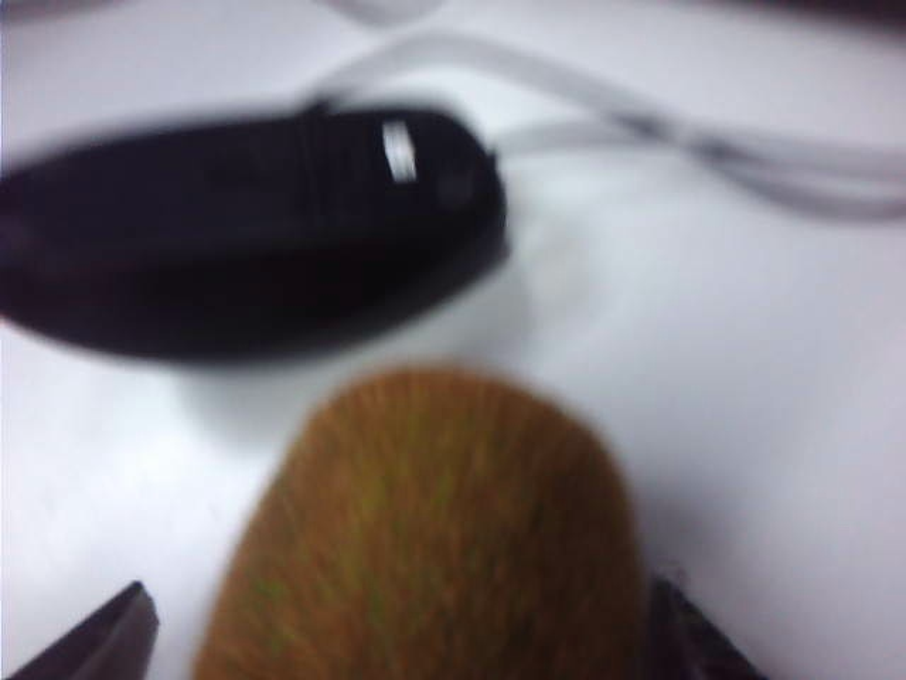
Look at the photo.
in gripper frame, up/down to the bulkier black mouse? Answer in cm.
Approximately 3.6 centimetres up.

What distance lies between the fuzzy brown kiwi and the tips of the gripper? Answer in cm.
Around 3.1 centimetres, I'd say.

How far is the bulkier black mouse displaced sideways from the gripper fingers? Answer in cm.
Roughly 2.2 centimetres left for the bulkier black mouse.

If the hand keeps moving straight where it points, how far until the fingertips are level with the bulkier black mouse? Answer in cm.
5.1 centimetres.

